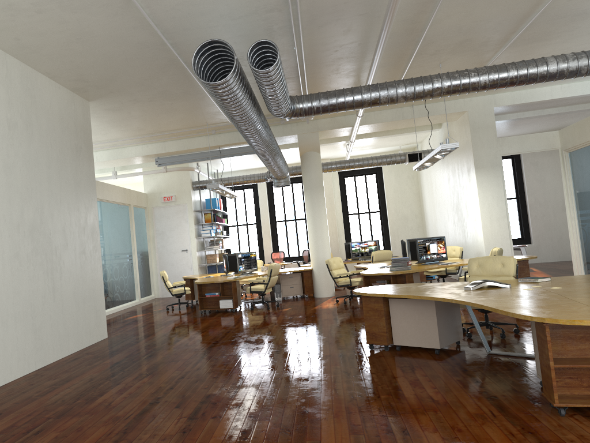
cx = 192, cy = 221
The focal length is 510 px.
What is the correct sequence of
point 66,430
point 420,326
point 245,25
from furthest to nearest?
point 245,25
point 420,326
point 66,430

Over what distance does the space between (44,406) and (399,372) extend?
370cm

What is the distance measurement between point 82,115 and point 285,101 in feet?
13.0

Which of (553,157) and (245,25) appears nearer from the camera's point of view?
(245,25)

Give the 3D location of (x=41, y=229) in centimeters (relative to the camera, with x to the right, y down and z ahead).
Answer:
(-225, 12, 759)

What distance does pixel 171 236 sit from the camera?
16994 millimetres

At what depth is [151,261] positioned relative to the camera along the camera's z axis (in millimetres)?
16970

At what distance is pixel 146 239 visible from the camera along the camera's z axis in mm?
16888

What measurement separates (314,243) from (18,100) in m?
8.27

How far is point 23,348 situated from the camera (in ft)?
22.5

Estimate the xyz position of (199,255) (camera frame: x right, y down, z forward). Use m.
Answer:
(0.20, 1.12, 17.02)

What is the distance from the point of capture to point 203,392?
5.24 m

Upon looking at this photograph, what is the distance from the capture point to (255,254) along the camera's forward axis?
43.9 feet

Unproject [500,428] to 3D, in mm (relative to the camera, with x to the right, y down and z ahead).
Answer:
(2201, 1476, 3651)

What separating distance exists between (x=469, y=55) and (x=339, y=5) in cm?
380

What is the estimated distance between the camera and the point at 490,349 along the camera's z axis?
5832 mm

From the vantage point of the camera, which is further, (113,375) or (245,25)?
(245,25)

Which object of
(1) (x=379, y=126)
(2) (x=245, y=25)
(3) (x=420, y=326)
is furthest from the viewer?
(1) (x=379, y=126)

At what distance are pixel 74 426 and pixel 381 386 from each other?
289 centimetres

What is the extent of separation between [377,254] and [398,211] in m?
5.80

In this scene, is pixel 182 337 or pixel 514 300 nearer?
pixel 514 300

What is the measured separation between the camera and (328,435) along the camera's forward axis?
381 centimetres

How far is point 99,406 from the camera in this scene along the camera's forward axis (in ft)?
16.6
